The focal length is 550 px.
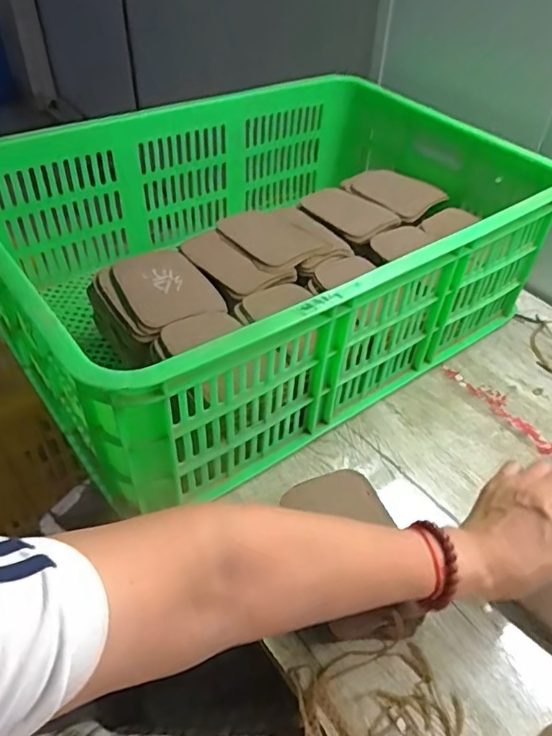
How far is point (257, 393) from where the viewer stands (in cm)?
47.2

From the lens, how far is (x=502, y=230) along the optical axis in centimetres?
56.3

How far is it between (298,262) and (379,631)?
1.325 ft

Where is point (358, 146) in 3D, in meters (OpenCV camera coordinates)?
(0.133, -0.356, 0.899)

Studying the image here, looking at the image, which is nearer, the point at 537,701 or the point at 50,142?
the point at 537,701

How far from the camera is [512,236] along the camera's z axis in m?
0.624

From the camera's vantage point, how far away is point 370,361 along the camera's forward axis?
584 millimetres

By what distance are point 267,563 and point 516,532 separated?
206mm

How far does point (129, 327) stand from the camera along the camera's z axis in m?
0.549

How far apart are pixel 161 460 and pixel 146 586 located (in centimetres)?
20.8

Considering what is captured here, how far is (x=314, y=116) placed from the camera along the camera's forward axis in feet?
2.890

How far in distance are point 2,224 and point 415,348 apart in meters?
0.518

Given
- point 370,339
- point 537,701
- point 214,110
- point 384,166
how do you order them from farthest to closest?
point 384,166
point 214,110
point 370,339
point 537,701

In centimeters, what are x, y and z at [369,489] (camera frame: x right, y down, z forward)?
(8.2, 10.7, 48.2)

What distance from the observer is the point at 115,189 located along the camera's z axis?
75.7cm

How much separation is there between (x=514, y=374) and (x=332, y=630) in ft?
1.357

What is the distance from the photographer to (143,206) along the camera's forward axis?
0.791 m

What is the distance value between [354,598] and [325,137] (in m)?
0.778

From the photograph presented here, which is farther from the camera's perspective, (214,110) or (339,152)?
(339,152)

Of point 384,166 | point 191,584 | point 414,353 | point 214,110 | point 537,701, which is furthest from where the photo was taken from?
point 384,166

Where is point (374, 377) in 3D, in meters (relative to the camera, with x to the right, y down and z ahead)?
(0.113, 0.011, 0.628)

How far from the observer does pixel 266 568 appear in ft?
0.975

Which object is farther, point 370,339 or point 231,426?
point 370,339
